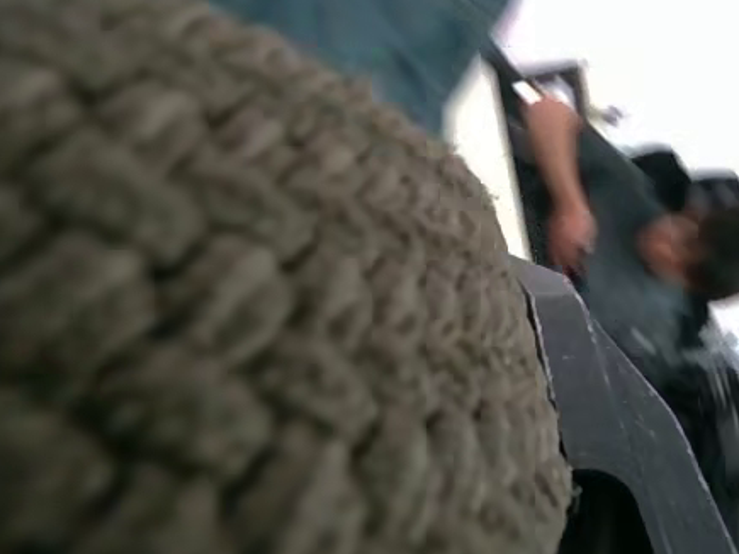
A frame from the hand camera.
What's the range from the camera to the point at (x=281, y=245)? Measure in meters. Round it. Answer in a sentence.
I'd say 0.05 m.
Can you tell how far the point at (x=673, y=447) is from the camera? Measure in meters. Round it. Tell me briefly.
0.07 m from the camera.
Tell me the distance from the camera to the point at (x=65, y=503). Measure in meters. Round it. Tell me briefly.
Roughly 0.04 m.
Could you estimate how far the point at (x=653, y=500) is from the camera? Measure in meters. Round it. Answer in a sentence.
The camera is 0.06 m from the point at (x=653, y=500).
